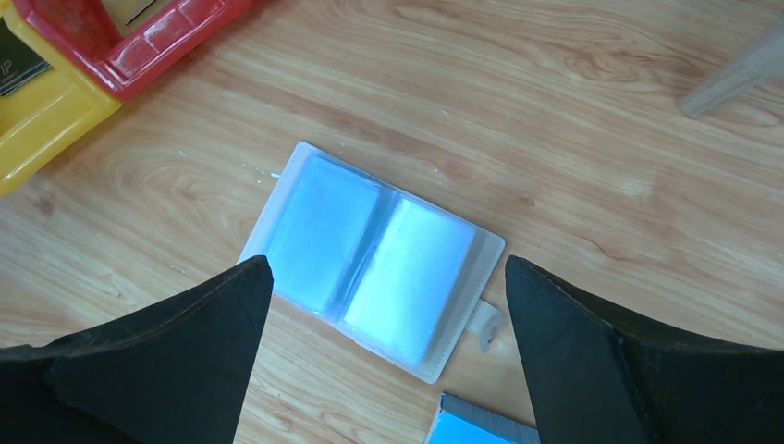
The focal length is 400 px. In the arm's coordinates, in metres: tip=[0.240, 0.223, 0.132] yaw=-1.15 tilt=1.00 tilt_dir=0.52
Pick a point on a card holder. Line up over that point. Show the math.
Card holder: pixel (382, 263)
Spot straight below the gripper: (405, 267)
Error right in the image ~ -0.015 m
Error up in the image ~ 0.002 m
Image right, in the arm's axes = (cos(yaw), sin(yaw)) = (cos(-1.15), sin(-1.15)) = (0.408, -0.913)
Image up, in the arm's axes = (-sin(yaw), cos(yaw)) = (0.913, 0.408)
Move = error right * image right + error up * image up = -0.015 * (0.408, -0.913) + 0.002 * (0.913, 0.408) = (-0.004, 0.015) m
New position = tip + move = (0.240, 0.223) + (-0.004, 0.015) = (0.236, 0.238) m
Distance to move = sqrt((-0.004)**2 + 0.015**2) = 0.016 m
Already lined up (within 0.02 m)? 0.016 < 0.02, so yes
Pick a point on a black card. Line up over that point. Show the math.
Black card: pixel (23, 64)
Spot straight below the gripper: (405, 267)
Error right in the image ~ -0.316 m
Error up in the image ~ 0.169 m
Image right, in the arm's axes = (cos(yaw), sin(yaw)) = (cos(-1.15), sin(-1.15)) = (0.408, -0.913)
Image up, in the arm's axes = (-sin(yaw), cos(yaw)) = (0.913, 0.408)
Move = error right * image right + error up * image up = -0.316 * (0.408, -0.913) + 0.169 * (0.913, 0.408) = (0.025, 0.357) m
New position = tip + move = (0.240, 0.223) + (0.025, 0.357) = (0.265, 0.580) m
Distance to move = sqrt(0.025**2 + 0.357**2) = 0.358 m
Already lined up (within 0.02 m)? 0.358 >= 0.02, so no
